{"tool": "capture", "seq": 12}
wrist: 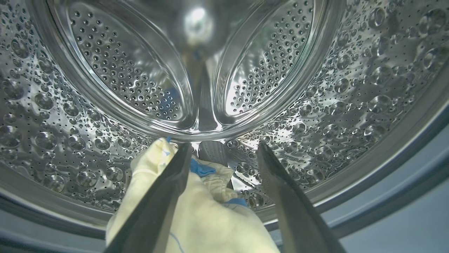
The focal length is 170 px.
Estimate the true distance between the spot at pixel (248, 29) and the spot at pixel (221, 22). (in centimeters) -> approximately 5.3 centimetres
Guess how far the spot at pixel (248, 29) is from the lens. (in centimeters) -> approximately 31.7 centimetres
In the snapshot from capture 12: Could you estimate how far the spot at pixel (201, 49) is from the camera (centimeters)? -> approximately 32.9 centimetres
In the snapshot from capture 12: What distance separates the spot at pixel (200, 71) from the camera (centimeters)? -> approximately 34.8 centimetres
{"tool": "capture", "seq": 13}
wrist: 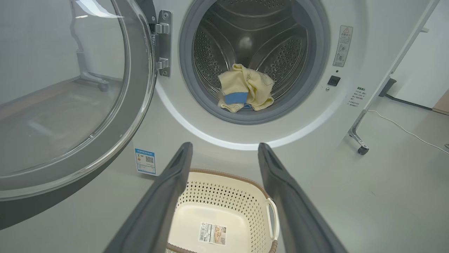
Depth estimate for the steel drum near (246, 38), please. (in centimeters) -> approximately 69.4 centimetres
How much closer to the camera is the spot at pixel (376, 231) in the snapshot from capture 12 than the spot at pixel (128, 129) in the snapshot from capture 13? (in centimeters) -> 19.2 centimetres
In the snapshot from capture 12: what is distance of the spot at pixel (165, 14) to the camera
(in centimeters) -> approximately 28.9 centimetres
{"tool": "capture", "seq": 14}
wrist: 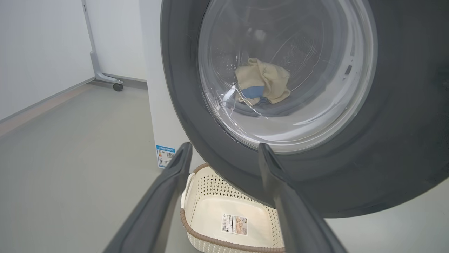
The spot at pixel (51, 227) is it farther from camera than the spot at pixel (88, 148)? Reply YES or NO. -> NO
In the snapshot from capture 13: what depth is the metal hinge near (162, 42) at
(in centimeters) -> approximately 38.5 centimetres
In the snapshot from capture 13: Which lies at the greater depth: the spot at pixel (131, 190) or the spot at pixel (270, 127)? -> the spot at pixel (131, 190)
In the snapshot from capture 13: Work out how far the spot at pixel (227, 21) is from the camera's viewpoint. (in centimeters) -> approximately 65.7 centimetres
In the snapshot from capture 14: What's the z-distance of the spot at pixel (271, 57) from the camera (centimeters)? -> approximately 46.2 centimetres
